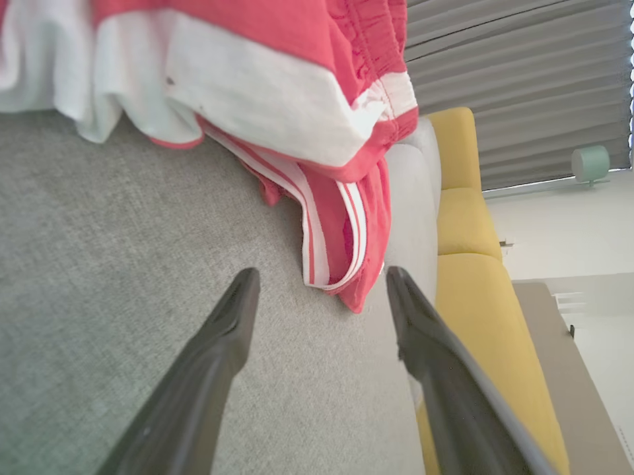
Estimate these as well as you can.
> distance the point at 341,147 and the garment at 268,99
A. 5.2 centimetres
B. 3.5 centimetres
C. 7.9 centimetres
B. 3.5 centimetres
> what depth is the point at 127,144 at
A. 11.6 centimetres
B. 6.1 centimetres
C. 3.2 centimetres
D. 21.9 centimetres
A. 11.6 centimetres
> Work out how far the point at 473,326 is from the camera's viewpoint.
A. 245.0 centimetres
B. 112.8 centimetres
B. 112.8 centimetres
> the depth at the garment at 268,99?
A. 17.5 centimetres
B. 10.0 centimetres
B. 10.0 centimetres
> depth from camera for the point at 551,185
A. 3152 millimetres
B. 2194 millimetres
A. 3152 millimetres
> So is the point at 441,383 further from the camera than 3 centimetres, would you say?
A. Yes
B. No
A. Yes
